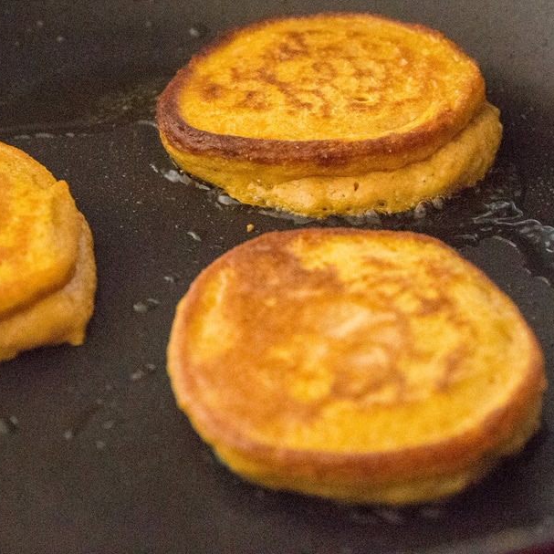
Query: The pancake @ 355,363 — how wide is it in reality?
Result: 8.8 centimeters
